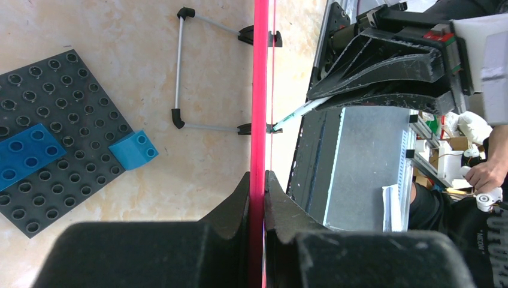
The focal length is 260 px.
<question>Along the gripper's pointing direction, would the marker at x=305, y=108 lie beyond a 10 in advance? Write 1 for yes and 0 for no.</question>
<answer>0</answer>
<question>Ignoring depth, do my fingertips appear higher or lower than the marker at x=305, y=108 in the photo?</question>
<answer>lower</answer>
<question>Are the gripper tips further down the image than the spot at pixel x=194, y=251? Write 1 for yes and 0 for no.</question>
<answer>0</answer>
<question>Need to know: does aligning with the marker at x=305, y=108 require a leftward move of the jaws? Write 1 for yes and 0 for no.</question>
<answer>0</answer>
